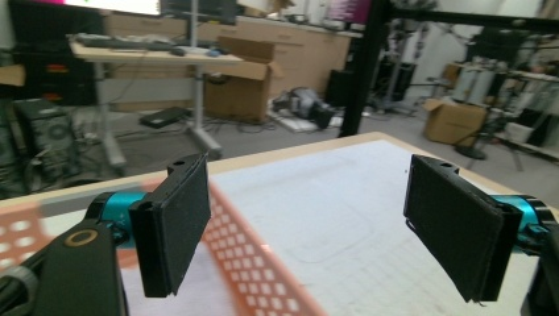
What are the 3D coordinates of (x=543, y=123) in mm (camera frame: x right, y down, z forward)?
(2604, -332, 2783)

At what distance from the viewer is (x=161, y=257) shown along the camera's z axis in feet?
0.220

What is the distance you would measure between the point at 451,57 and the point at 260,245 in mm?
4761

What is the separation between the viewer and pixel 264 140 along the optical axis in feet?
7.222

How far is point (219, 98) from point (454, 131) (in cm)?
218.3

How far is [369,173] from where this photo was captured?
566 mm

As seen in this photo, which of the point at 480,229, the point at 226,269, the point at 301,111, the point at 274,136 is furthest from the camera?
the point at 301,111

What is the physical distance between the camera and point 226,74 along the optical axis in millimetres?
2256

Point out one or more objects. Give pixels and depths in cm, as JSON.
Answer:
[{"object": "pink basket", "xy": [264, 263], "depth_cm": 22.5}]

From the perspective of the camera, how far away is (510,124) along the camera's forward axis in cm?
289.7

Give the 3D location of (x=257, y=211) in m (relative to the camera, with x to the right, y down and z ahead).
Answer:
(-0.029, 0.077, 0.404)

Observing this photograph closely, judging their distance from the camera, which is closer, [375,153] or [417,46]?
[375,153]

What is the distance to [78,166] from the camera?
4.874 feet

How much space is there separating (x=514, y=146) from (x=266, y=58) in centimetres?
265.1

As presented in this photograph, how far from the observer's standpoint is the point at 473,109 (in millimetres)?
2559

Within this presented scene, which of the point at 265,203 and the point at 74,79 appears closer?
the point at 265,203

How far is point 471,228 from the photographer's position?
0.070 metres

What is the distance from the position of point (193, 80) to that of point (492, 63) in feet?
10.551
